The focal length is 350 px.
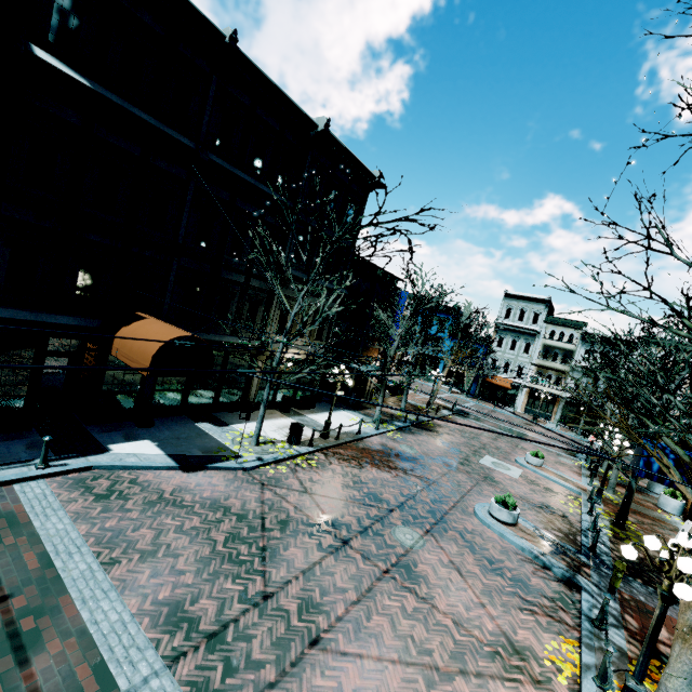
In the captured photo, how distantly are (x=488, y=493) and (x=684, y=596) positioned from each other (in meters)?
10.4

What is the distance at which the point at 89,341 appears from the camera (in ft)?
40.9

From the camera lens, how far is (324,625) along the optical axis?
22.4ft

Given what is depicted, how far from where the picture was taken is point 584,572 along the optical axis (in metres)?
10.9

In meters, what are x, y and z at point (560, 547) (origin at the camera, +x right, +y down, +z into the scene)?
(7.42, 6.97, 11.96)

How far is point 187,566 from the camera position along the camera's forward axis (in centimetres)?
739

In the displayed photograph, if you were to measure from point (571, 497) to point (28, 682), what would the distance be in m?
20.6

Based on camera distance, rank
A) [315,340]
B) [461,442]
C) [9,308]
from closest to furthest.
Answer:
[9,308] < [315,340] < [461,442]

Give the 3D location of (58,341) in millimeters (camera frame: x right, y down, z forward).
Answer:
(-9950, -169, 11992)

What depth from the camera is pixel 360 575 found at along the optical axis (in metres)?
8.41

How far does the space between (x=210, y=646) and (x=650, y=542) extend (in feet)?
25.8

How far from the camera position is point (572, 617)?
8.84 metres

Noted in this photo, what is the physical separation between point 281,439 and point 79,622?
9548 millimetres

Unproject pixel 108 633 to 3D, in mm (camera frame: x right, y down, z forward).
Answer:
(-3885, 4699, 5664)

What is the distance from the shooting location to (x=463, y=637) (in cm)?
738

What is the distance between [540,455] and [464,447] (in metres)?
4.34

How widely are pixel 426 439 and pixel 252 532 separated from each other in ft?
47.1

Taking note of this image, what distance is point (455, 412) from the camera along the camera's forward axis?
31703 mm

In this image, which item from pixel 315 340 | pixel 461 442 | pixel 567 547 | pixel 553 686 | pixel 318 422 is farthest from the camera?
pixel 461 442

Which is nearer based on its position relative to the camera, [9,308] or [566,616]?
[566,616]

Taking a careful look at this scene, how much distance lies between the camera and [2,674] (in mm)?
4793

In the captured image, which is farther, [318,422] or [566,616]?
[318,422]

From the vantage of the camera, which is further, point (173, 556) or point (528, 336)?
point (528, 336)
